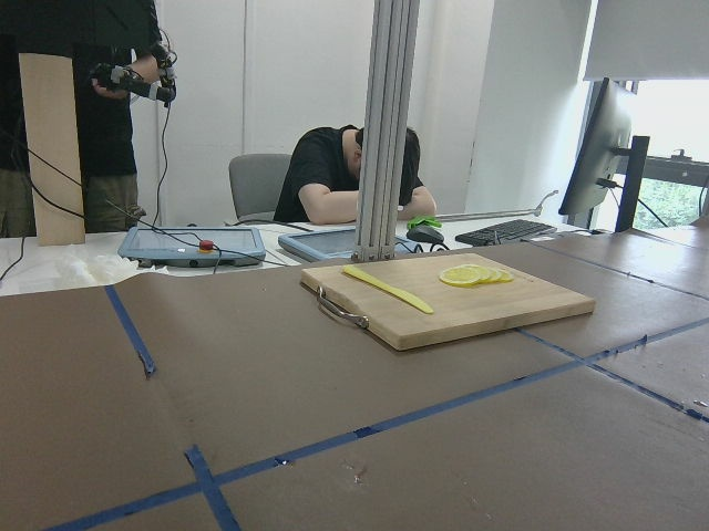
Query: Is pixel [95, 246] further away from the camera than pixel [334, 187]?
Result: no
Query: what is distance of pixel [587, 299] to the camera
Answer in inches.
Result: Pixel [587, 299] appears at a camera distance of 27.1 in.
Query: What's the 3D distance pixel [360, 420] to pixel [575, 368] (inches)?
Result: The distance separating pixel [360, 420] and pixel [575, 368] is roughly 9.9 in.
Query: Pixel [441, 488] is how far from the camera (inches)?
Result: In this image, the depth of pixel [441, 488] is roughly 13.5 in.
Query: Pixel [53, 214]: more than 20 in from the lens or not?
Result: yes
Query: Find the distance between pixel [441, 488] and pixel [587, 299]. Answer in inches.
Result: The direct distance between pixel [441, 488] and pixel [587, 299] works out to 17.4 in.
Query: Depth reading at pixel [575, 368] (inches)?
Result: The camera sees pixel [575, 368] at a depth of 20.8 in.
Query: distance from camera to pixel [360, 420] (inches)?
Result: Along the camera's viewing axis, pixel [360, 420] is 16.2 in out.
